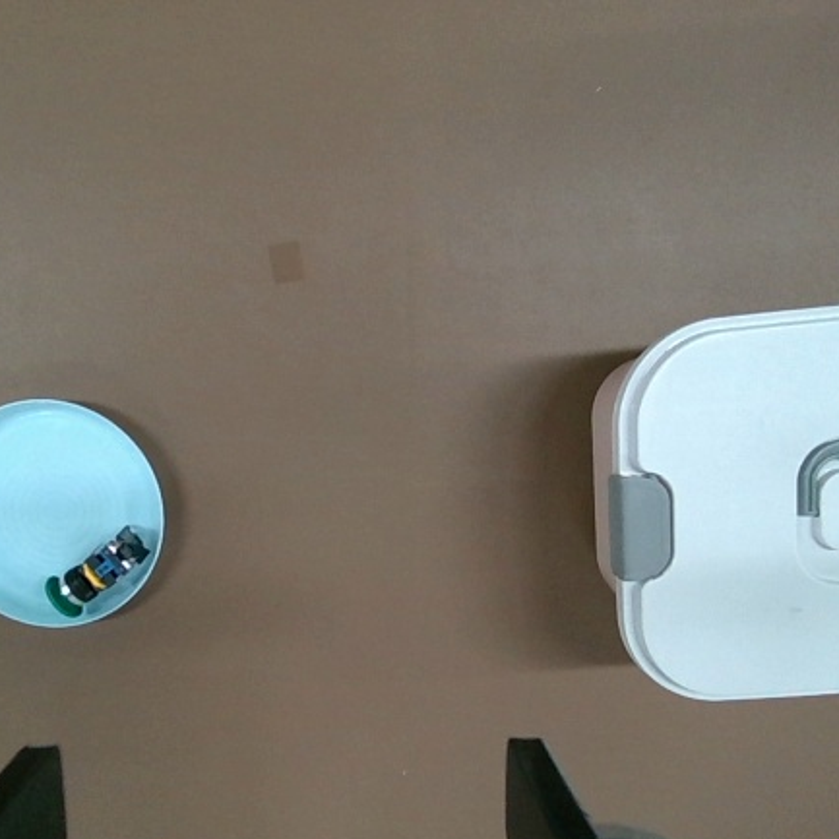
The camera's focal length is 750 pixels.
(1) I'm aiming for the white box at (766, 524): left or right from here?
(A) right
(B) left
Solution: A
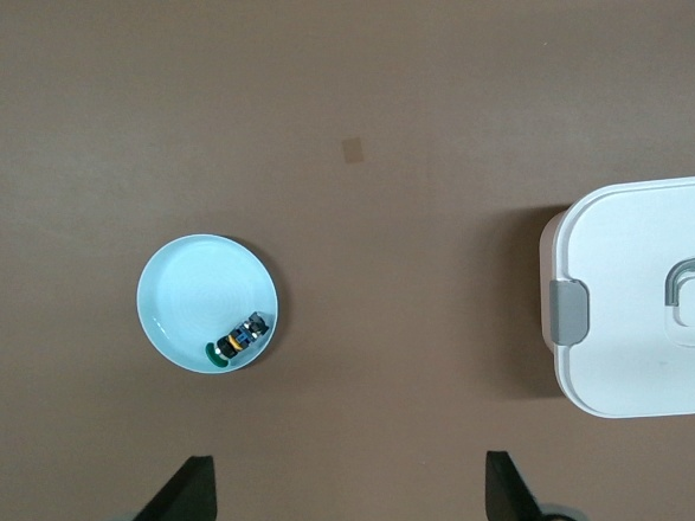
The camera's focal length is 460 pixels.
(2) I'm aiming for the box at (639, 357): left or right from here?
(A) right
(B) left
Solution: A
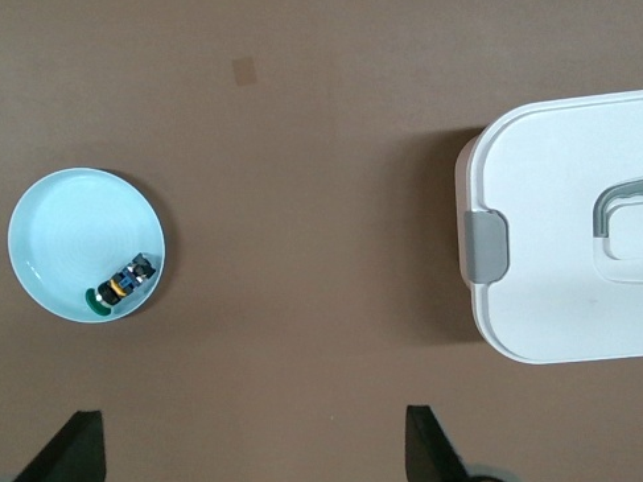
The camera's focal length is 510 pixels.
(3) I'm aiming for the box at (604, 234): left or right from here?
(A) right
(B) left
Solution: A
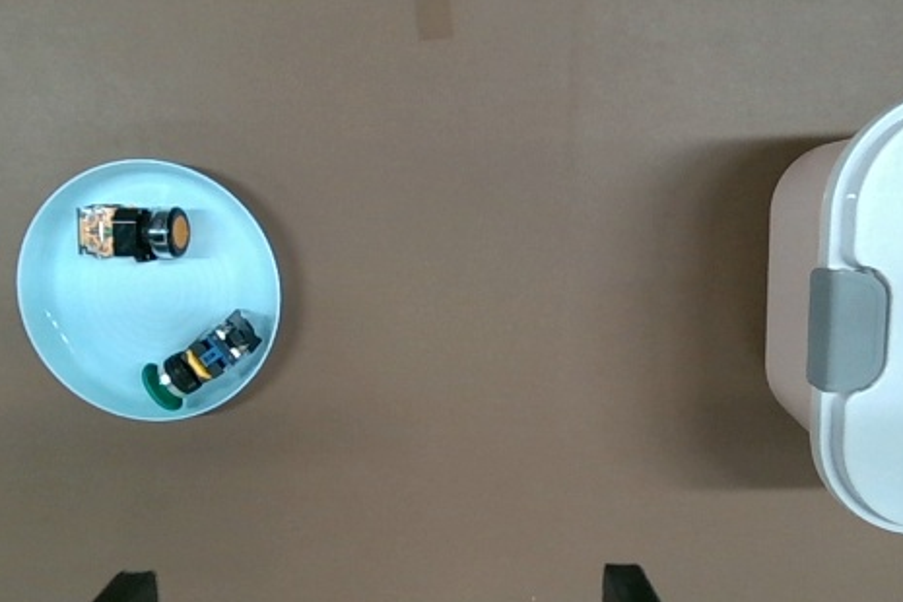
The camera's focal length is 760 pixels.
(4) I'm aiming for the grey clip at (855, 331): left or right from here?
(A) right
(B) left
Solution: A
